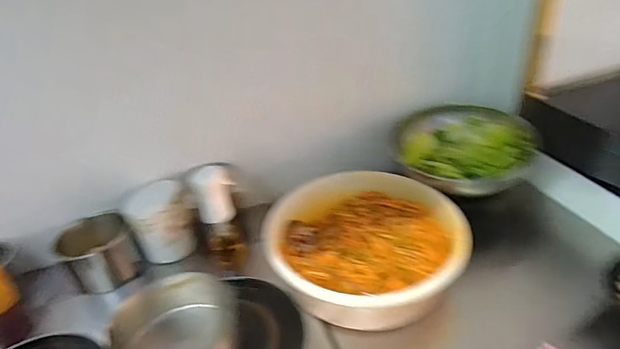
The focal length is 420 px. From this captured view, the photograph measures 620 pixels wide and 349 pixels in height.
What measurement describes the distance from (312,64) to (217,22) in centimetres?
27.2

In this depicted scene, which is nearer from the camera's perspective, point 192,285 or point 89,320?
point 192,285

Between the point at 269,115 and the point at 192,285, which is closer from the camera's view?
the point at 192,285

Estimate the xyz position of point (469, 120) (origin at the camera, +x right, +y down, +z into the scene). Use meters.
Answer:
(0.390, -0.132, 1.033)

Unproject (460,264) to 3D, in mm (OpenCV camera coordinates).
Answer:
(242, 144, 683)

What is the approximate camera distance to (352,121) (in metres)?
1.23

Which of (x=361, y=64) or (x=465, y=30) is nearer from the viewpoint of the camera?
(x=465, y=30)

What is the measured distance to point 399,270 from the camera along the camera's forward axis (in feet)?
2.34

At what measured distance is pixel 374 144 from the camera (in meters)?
1.24

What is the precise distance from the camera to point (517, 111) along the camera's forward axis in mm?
1002

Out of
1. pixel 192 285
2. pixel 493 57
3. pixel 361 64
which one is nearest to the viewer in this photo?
pixel 192 285

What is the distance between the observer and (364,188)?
88.1 centimetres

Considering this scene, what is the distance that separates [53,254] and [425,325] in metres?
0.72

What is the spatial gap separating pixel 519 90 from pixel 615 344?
56.4cm

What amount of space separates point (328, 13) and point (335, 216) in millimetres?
549

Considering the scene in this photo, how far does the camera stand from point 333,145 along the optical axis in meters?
1.25

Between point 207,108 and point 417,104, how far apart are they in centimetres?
57.9

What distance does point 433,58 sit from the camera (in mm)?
1090

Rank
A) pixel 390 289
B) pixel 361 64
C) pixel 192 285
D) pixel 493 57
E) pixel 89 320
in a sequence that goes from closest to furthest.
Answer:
pixel 390 289
pixel 192 285
pixel 89 320
pixel 493 57
pixel 361 64

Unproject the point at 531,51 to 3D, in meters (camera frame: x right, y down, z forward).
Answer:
(0.490, -0.271, 0.936)

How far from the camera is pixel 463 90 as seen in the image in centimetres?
107.8

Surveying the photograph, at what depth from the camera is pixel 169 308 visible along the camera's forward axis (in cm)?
73.0

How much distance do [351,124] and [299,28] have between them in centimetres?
30.3
